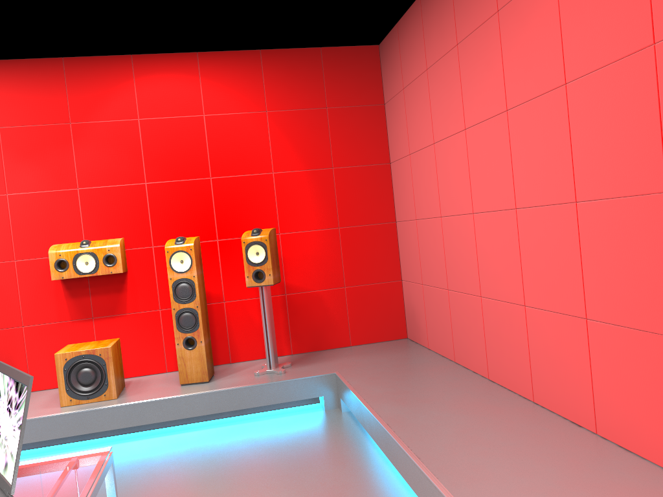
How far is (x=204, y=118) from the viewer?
4.56 m

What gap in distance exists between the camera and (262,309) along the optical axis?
4166 millimetres

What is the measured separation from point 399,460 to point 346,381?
3.76ft

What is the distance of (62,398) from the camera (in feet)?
12.5

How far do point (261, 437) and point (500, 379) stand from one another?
149 centimetres

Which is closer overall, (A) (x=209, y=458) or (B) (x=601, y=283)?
(B) (x=601, y=283)

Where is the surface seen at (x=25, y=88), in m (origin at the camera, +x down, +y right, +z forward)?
(-1.20, -2.29, 4.30)

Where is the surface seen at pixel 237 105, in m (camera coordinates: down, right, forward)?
(-1.15, -0.76, 4.61)

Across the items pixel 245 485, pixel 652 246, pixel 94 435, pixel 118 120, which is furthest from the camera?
pixel 118 120

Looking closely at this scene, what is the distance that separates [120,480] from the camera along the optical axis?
312 cm

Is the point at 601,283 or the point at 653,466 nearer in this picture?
the point at 653,466

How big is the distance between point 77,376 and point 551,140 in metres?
3.25

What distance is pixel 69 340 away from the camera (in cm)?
439

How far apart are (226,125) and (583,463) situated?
11.5 feet

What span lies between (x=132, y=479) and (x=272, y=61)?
127 inches

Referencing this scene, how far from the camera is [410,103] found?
4254 mm

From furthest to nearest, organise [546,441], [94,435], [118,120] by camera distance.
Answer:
[118,120] > [94,435] > [546,441]

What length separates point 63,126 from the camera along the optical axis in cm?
436

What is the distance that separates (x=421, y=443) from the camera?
2563 mm

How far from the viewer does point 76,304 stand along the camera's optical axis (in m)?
4.39

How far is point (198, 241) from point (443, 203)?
177cm

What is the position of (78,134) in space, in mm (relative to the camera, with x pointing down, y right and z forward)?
(-872, -1934, 4380)

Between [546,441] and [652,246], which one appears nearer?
[652,246]
